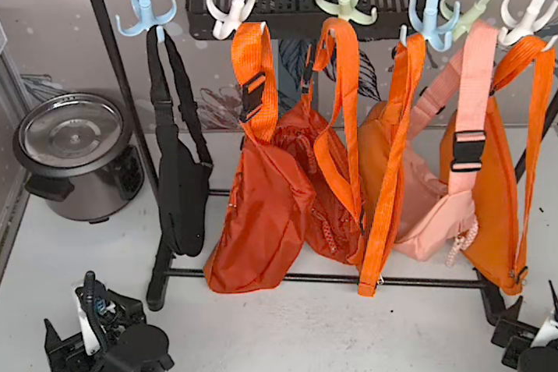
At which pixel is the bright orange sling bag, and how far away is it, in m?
(499, 238), 0.899 m
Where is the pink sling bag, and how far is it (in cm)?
(439, 223), 85.9 cm
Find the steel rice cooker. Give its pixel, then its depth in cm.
(82, 139), 102.2 cm
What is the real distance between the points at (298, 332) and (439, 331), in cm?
23.5
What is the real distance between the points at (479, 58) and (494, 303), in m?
0.441
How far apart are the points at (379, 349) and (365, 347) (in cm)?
2.4
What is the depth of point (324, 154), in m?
0.837
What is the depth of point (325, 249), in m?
0.971
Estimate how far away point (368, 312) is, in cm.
95.5
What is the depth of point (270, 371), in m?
0.902
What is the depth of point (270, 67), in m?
0.743
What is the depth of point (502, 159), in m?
0.881
